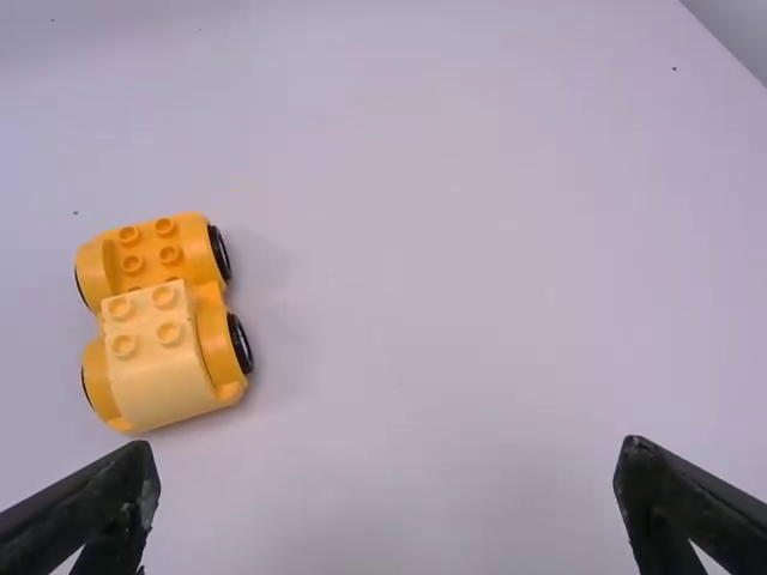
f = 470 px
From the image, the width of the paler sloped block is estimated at 2.1 inches.
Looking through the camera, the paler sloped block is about 6.7 inches away.
